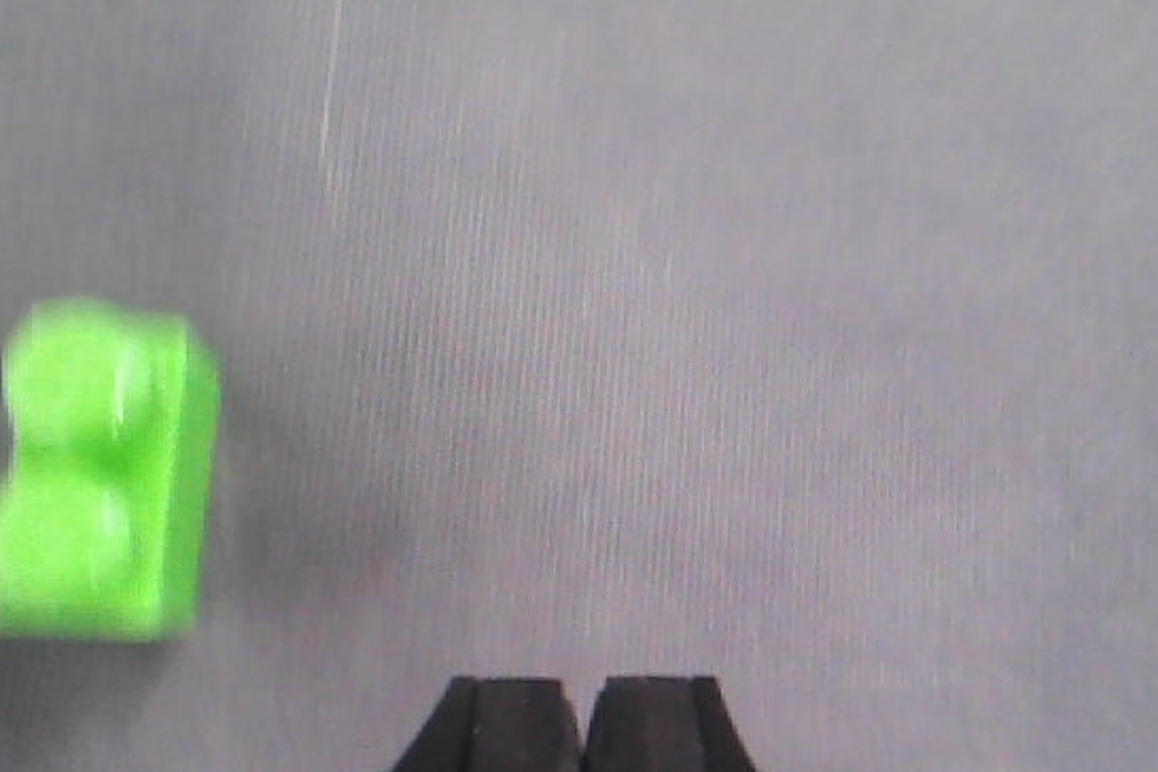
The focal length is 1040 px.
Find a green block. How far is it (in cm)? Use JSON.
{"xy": [92, 518], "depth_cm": 20.7}
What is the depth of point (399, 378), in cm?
26.1
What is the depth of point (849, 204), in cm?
28.2
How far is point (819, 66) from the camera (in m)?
0.288
